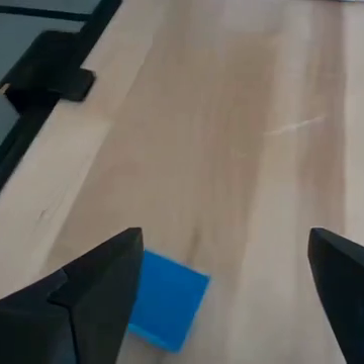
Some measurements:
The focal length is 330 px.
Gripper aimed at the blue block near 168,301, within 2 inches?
yes
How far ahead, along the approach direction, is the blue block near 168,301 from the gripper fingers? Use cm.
In the gripper's forward direction, the gap from the tips to the blue block near 168,301 measures 0.6 centimeters.
